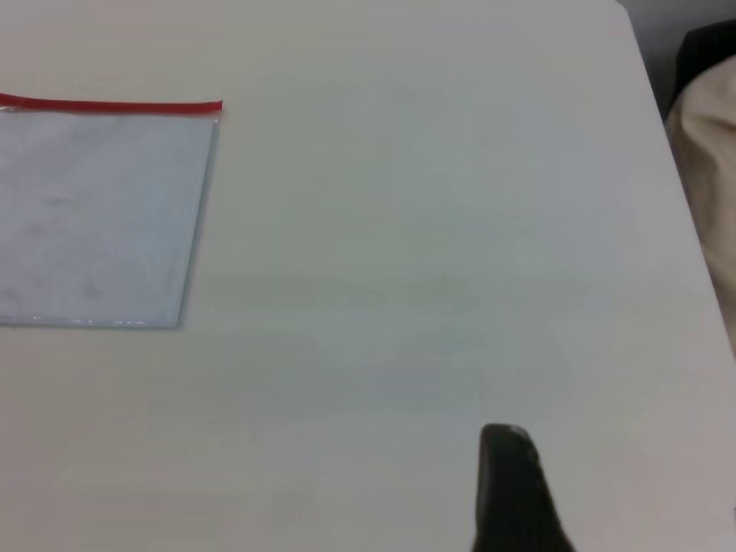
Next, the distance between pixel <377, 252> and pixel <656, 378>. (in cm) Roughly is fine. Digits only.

23

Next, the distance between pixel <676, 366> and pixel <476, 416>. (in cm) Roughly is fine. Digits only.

15

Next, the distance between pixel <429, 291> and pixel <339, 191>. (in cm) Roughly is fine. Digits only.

12

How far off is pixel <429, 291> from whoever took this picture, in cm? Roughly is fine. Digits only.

54

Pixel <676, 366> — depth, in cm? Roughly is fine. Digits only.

51

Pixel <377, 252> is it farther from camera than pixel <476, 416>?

Yep

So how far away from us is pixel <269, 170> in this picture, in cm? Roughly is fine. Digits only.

61

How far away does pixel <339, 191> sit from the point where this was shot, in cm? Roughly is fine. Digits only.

60

